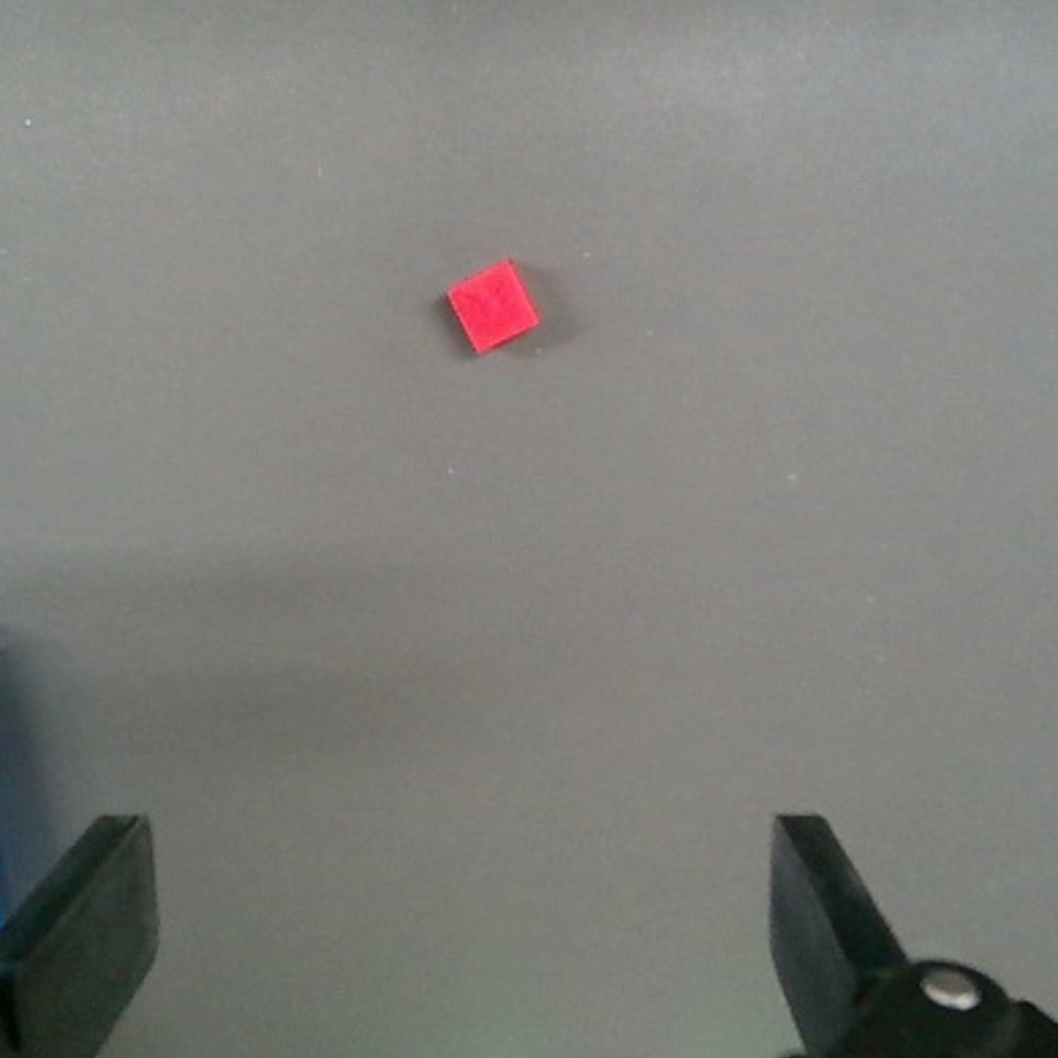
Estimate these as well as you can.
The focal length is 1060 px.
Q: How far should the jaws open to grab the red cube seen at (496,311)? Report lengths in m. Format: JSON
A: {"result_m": 0.040}
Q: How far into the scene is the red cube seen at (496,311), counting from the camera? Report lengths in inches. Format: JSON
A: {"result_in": 21.8}
